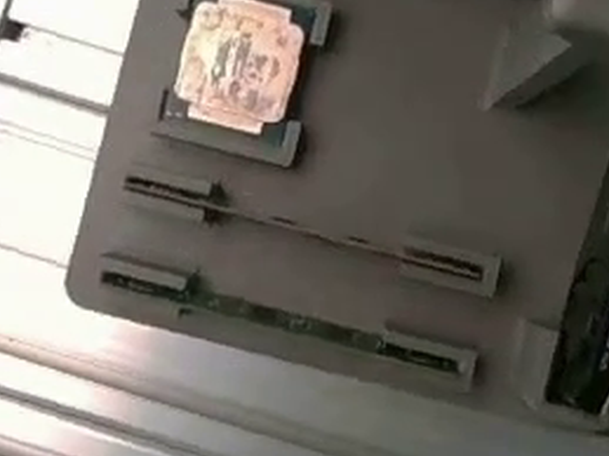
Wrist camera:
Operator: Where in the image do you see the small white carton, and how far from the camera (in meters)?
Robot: I don't see the small white carton anywhere in the frame.
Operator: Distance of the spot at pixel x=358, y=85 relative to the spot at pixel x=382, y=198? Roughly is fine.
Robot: Around 0.04 meters.
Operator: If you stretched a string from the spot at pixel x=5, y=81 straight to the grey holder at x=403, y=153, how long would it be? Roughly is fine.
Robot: Around 0.16 meters.
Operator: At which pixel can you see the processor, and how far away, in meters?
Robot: x=238, y=59, 0.35 meters
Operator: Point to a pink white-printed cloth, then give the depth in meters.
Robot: I don't see any pink white-printed cloth in this image.
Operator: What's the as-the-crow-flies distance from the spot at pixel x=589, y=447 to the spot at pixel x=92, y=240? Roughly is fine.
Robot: Around 0.21 meters.
